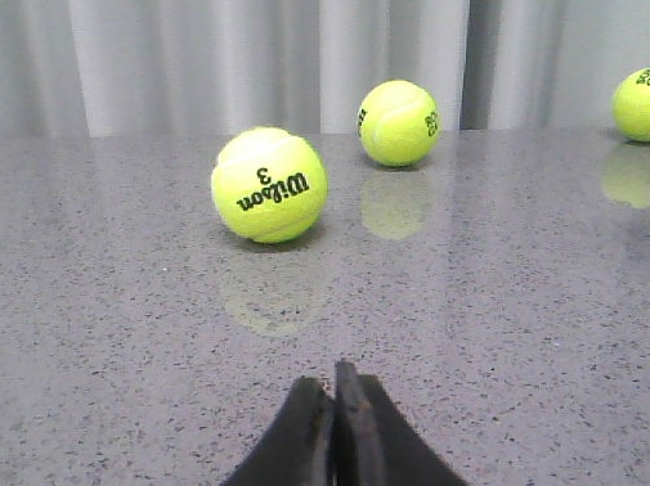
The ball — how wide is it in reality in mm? 67 millimetres
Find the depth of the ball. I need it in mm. 347 millimetres
